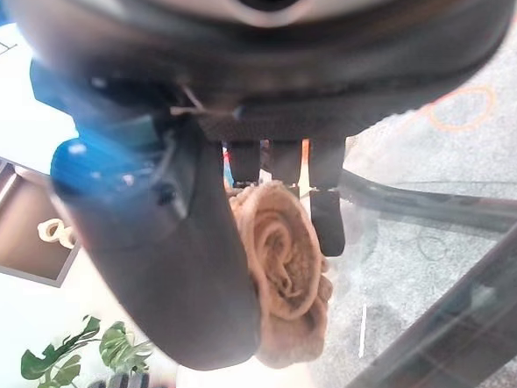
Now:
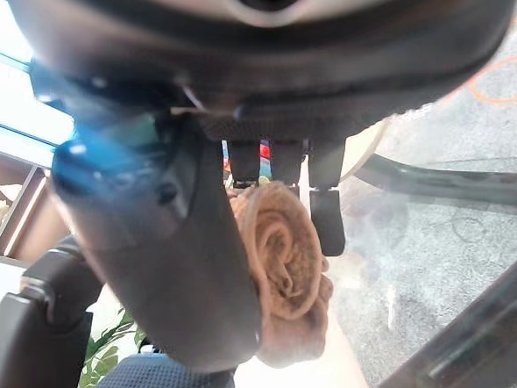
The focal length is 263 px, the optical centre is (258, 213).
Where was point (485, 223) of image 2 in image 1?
[447, 242]
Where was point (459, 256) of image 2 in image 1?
[423, 273]
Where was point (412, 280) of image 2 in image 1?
[379, 295]
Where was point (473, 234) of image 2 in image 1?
[436, 253]
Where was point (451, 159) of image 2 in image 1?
[419, 180]
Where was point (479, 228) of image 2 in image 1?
[441, 247]
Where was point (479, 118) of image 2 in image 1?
[445, 143]
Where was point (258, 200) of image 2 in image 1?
moved
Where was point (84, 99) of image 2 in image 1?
on the gripper
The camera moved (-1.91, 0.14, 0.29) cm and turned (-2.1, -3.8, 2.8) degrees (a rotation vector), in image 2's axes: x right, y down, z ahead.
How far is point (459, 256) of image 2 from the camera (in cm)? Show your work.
In image 1: (423, 273)
Lens distortion: small
With the camera's turn undone = (423, 273) rotated by (2.1, 3.8, -2.8) degrees = (450, 257)
Disparity in x = 450 - 459 = -9 px, too small to triangulate
Depth by eye ≈ 53.0 cm
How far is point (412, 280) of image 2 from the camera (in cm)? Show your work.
In image 1: (379, 295)
Lens distortion: small
With the camera's turn undone = (379, 295) rotated by (2.1, 3.8, -2.8) degrees = (403, 281)
Disparity in x = 403 - 412 = -9 px, too small to triangulate
Depth by eye ≈ 59.7 cm
